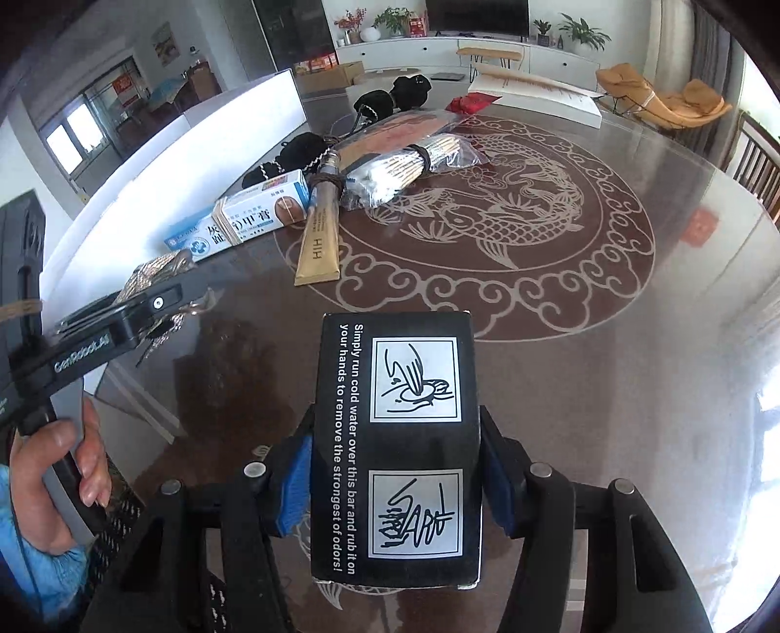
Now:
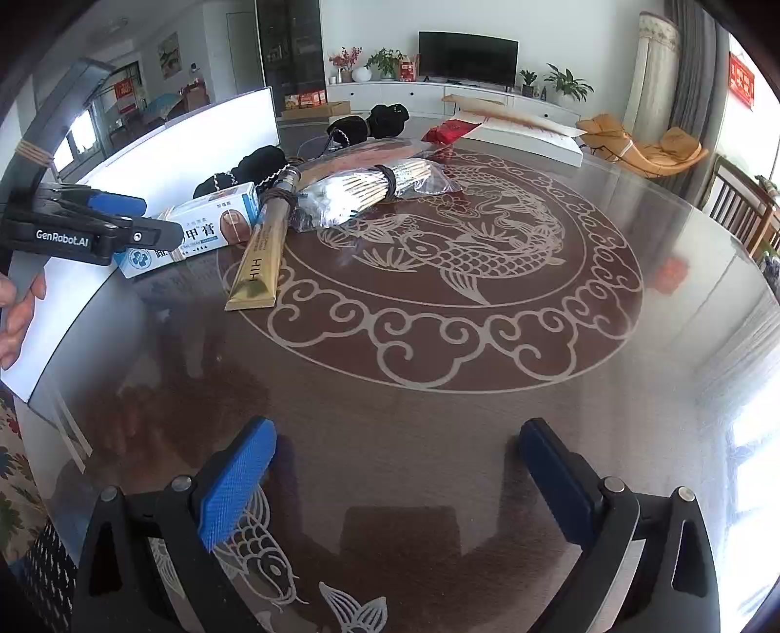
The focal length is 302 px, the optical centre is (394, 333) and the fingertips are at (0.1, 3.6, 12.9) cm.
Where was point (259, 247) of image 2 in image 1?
[317, 228]
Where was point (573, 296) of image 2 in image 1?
[589, 259]
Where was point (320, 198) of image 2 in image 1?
[366, 182]
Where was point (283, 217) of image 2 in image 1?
[333, 198]
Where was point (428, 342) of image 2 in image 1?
[470, 301]
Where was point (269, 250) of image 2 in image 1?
[326, 230]
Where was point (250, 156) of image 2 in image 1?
[291, 143]
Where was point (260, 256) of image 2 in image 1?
[319, 236]
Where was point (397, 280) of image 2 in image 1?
[440, 250]
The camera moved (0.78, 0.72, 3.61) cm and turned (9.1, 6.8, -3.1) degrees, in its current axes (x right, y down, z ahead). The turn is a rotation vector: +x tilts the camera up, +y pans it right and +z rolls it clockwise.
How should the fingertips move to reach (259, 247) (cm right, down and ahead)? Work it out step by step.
In image 1: (317, 228)
Lens distortion: too large to triangulate
Depth by eye: about 17.2 cm
Right of the camera: about -8.6 cm
Down from the camera: about -5.5 cm
From the fingertips = (right, down, depth) - fingertips = (-8.6, -5.5, 17.2) - (0.1, 3.6, 12.9) = (-8.7, -9.1, 4.3) cm
Between the fingers? no
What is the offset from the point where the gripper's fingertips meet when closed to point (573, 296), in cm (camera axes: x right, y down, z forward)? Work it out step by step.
In image 1: (589, 259)
Lens distortion: too large to triangulate
Depth by eye: about 16.0 cm
Right of the camera: about 10.9 cm
Down from the camera: about -2.3 cm
From the fingertips = (right, down, depth) - fingertips = (10.9, -2.3, 16.0) - (0.1, 3.6, 12.9) = (10.8, -5.9, 3.1) cm
Between the fingers? no
